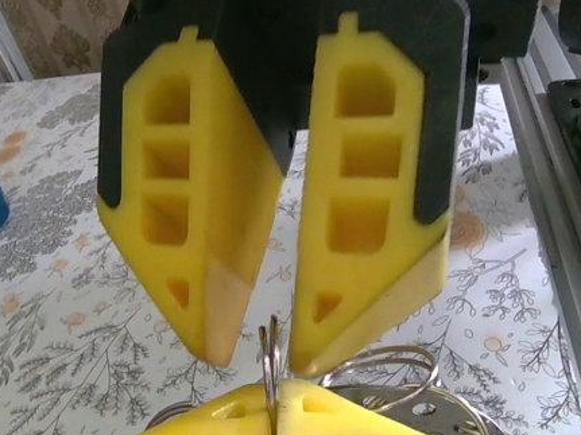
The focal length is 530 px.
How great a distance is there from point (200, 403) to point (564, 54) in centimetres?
48.6

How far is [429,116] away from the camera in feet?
0.292

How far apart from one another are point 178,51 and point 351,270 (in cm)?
5.5

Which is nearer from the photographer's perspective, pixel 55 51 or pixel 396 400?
pixel 396 400

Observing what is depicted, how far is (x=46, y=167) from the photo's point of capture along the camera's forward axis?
54.0cm

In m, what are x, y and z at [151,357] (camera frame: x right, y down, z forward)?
(-0.086, 0.087, 0.322)

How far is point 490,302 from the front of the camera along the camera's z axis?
12.34 inches

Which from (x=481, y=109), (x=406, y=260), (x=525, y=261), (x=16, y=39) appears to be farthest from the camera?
(x=16, y=39)

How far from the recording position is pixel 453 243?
0.356m

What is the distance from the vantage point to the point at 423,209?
0.088 metres

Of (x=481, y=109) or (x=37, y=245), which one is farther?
(x=481, y=109)

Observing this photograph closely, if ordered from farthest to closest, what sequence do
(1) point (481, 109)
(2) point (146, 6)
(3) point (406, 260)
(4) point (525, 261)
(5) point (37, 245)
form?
(1) point (481, 109) > (5) point (37, 245) > (4) point (525, 261) > (2) point (146, 6) > (3) point (406, 260)

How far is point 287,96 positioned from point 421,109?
0.064 m

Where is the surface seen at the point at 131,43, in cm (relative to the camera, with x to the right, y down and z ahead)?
(-3.3, -3.6, 10.8)

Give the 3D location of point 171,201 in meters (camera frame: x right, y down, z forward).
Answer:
(-0.024, -0.003, 0.104)

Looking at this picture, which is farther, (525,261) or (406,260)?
(525,261)

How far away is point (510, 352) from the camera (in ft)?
0.937

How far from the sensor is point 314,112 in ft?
0.310

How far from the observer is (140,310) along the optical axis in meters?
0.355

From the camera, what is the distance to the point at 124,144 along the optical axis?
0.345 ft

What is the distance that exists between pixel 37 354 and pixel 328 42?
325mm

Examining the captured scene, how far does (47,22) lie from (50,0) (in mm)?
36

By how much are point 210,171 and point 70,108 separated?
0.624 m
